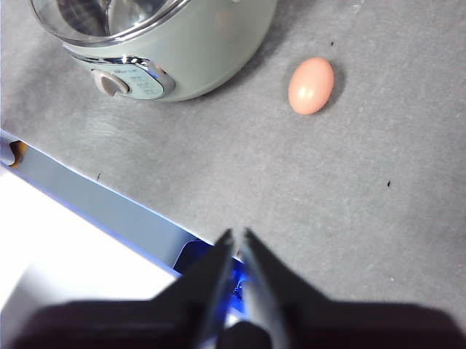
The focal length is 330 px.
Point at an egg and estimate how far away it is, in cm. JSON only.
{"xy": [311, 83], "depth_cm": 32.2}
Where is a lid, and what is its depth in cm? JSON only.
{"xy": [81, 22], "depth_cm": 36.5}
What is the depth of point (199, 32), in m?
0.30
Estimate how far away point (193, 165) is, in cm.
38.9
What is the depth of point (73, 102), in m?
0.48
